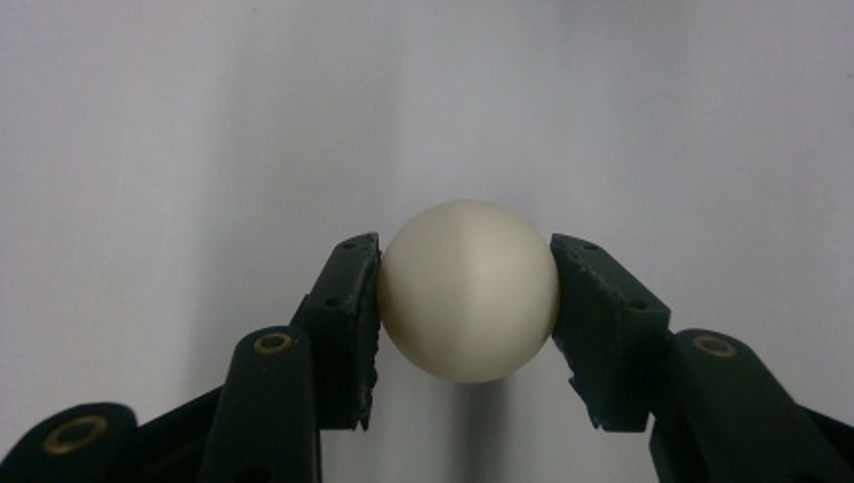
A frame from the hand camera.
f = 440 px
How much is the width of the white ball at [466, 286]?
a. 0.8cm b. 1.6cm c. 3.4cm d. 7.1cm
c.
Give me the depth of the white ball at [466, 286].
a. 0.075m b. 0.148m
a.
